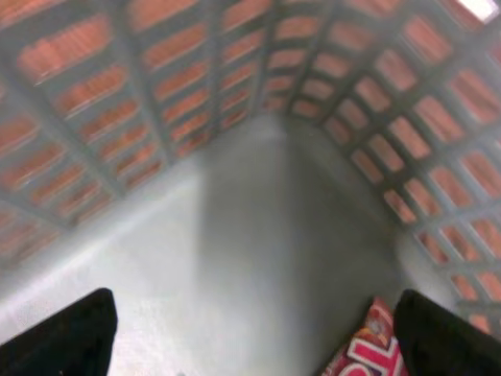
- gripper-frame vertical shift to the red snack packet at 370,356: 12 centimetres down.
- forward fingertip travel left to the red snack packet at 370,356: 8 centimetres.
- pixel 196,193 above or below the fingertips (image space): Above.
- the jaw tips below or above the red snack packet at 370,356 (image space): Above.
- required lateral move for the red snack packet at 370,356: Right.
